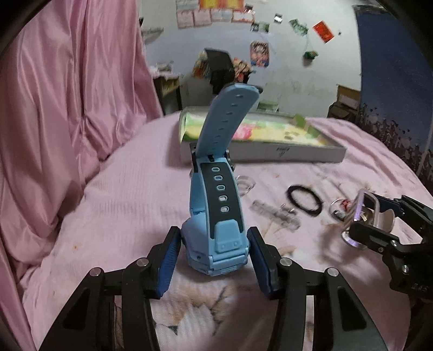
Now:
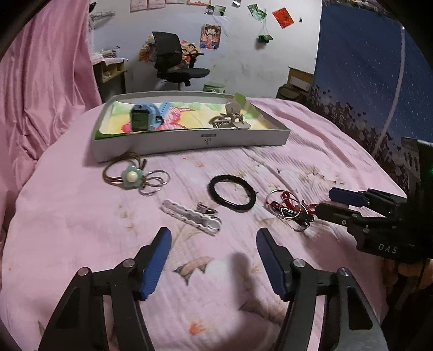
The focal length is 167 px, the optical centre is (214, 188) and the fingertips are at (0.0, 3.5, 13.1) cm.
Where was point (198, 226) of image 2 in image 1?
[282, 223]
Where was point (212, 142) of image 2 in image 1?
[284, 156]
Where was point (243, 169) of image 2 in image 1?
[311, 181]
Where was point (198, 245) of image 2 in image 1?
[284, 236]
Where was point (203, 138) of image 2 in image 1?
[278, 151]
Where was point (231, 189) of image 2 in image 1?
[303, 197]
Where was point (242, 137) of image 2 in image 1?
[308, 153]
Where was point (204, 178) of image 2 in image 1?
[282, 186]
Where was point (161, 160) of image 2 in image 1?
[244, 168]
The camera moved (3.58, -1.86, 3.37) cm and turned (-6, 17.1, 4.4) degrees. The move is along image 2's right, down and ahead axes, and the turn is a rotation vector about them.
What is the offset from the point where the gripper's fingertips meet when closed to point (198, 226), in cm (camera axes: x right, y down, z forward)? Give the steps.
Match in image 1: (282, 223)
Lens distortion: too large to triangulate
Depth: about 14.1 cm
Right of the camera = (x - centre x) * depth / focal length = (198 - 214) * 14.1 / 167 = -1.4 cm
Down from the camera = (y - centre y) * depth / focal length = (226 - 188) * 14.1 / 167 = 3.2 cm
Offset = (right, down, depth) - fingertips = (-1.4, 3.2, 14.1) - (0.0, 3.5, 13.1) = (-1.4, -0.3, 1.0) cm
Is that point where the fingertips would close? maybe
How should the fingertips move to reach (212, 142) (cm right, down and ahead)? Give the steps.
Match in image 1: (284, 156)
Lens distortion: too large to triangulate
Depth: about 23.9 cm
Right of the camera: about -0.2 cm
Down from the camera: about -6.8 cm
Offset = (right, down, depth) - fingertips = (-0.2, -6.8, 23.9) - (0.0, 3.5, 13.1) = (-0.2, -10.3, 10.8) cm
Is that point where the fingertips would close? no
